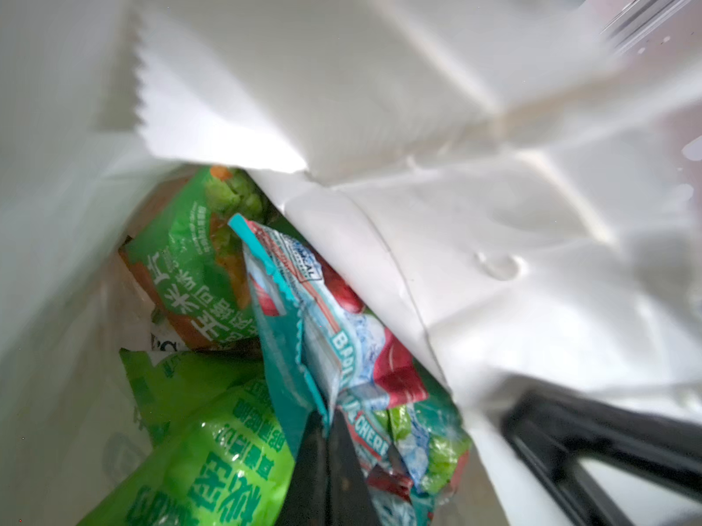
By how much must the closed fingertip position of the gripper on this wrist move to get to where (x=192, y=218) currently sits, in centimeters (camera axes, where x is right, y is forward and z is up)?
(-5.4, 1.9, 6.6)

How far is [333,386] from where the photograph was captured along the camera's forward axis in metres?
0.09

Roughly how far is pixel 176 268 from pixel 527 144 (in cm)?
12.7

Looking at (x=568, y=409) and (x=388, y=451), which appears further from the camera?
(x=388, y=451)

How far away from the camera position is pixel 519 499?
0.287 feet

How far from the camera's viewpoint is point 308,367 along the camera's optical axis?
3.57 inches

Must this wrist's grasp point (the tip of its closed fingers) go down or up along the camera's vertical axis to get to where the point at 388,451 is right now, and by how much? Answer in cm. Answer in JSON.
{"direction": "down", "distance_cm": 2.0}

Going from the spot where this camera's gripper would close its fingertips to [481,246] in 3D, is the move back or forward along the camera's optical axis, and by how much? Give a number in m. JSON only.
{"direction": "back", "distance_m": 0.029}

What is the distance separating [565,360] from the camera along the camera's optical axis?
0.243 feet

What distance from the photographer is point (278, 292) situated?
89 millimetres

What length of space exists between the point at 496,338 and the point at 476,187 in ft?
0.12

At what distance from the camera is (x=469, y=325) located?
77 millimetres

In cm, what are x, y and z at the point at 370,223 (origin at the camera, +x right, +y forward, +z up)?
(0.4, 7.1, 0.9)

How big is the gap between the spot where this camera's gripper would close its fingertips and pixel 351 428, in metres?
0.02

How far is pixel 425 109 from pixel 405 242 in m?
0.03

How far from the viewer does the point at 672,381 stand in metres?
0.07

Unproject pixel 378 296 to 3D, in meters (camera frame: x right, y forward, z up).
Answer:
(0.007, 0.082, -0.008)

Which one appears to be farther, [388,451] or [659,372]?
[388,451]

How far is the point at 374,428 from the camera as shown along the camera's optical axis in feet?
0.37

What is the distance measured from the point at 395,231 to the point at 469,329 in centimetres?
3.0

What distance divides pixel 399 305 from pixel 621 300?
0.04 metres

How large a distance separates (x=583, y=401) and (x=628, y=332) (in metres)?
0.02

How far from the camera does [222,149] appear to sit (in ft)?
0.20

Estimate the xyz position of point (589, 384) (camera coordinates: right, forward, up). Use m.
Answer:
(0.056, 0.076, -0.027)

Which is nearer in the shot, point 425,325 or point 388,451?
point 425,325
